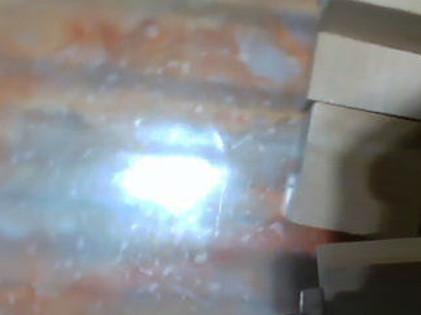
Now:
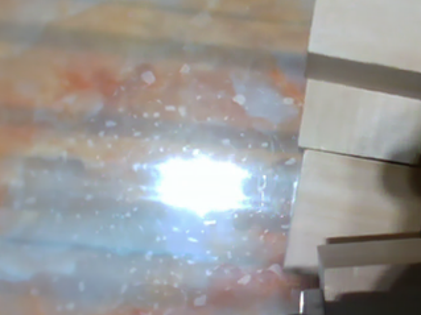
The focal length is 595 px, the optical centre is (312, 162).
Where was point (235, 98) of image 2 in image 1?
[239, 55]
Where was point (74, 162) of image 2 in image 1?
[74, 117]
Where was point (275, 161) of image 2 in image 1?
[277, 120]
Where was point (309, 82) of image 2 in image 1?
[320, 35]
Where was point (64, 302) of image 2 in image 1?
[61, 258]
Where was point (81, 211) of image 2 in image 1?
[80, 166]
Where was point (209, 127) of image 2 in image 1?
[212, 84]
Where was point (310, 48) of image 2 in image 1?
out of view
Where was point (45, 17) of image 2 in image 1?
out of view
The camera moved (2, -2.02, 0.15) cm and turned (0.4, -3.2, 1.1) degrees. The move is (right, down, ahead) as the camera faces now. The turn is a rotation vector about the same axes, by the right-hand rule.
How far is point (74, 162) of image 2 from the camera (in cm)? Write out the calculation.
Match in image 1: (74, 117)
Lens distortion: small
With the camera's turn undone = (74, 117) rotated by (-0.4, 3.2, -1.1) degrees = (111, 126)
Disparity in x = 111 - 74 = 37 px
Pixels from centre = 111 - 312 = -201 px
Depth = (focal length · move right - pixels from centre · move ahead) / disparity = (595 · 2 - (-201) · 0.15) / 37 = (1190 - (-30.15)) / 37 = 1220.15 / 37 = 33.0 cm
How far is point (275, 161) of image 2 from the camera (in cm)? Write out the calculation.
Match in image 1: (277, 120)
Lens distortion: small
With the camera's turn undone = (277, 120) rotated by (-0.4, 3.2, -1.1) degrees = (310, 125)
Disparity in y = 125 - 161 = -36 px
Pixels from centre = 125 - 162 = -37 px
Depth = (focal length · move down - pixels from centre · move ahead) / disparity = (595 · (-2.02) - (-37) · 0.15) / (-36) = (-1201.9 - (-5.55)) / (-36) = -1196.35 / (-36) = 33.2 cm
